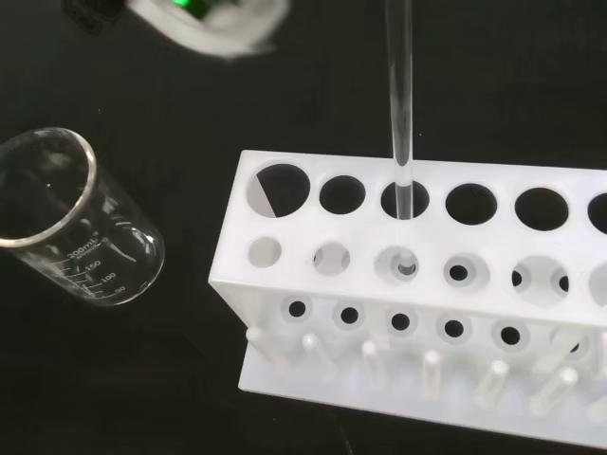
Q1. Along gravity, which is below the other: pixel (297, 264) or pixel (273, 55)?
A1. Pixel (273, 55).

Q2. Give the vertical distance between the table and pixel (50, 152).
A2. 0.082 m.

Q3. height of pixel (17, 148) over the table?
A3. 0.092 m.

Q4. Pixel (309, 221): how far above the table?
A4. 0.089 m.

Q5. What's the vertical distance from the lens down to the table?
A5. 0.319 m.

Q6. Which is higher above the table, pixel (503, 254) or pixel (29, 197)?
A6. Pixel (503, 254).

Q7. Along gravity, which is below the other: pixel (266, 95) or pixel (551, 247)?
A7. Pixel (266, 95).

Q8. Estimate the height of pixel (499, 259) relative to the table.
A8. 0.089 m.

